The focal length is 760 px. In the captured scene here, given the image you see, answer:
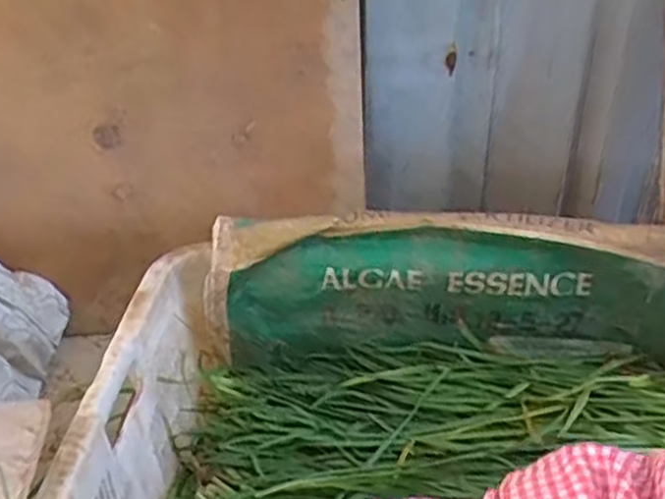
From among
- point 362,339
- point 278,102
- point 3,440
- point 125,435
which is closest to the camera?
point 3,440

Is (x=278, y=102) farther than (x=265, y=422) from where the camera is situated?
Yes

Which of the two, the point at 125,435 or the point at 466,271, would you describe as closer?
the point at 125,435

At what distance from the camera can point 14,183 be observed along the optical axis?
1212 mm

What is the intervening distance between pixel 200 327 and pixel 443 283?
0.958 ft

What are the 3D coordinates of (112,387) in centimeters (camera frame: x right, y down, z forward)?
(-20.1, 12.6, 69.7)

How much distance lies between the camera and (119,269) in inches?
51.25

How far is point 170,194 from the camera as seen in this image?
1238 mm

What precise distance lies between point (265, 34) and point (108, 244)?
0.43 meters

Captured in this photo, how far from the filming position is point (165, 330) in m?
0.85

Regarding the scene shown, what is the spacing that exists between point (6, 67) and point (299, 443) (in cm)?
70.5

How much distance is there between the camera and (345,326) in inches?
36.45

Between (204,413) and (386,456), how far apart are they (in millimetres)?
225

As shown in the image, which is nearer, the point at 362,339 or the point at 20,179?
the point at 362,339

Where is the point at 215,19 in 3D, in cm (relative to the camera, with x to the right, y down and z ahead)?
(-17.2, -33.9, 112.3)

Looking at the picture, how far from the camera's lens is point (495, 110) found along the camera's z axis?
53.16 inches

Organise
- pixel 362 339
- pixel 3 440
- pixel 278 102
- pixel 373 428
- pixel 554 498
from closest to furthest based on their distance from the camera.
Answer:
pixel 554 498
pixel 3 440
pixel 373 428
pixel 362 339
pixel 278 102

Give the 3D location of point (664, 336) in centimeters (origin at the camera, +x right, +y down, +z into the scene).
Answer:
(38.2, 10.0, 87.5)

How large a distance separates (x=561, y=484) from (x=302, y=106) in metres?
0.94

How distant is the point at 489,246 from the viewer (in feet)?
2.81

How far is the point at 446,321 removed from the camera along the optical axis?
3.013 ft

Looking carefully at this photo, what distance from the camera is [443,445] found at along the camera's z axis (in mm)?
802

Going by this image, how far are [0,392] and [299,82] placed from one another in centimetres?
64.9
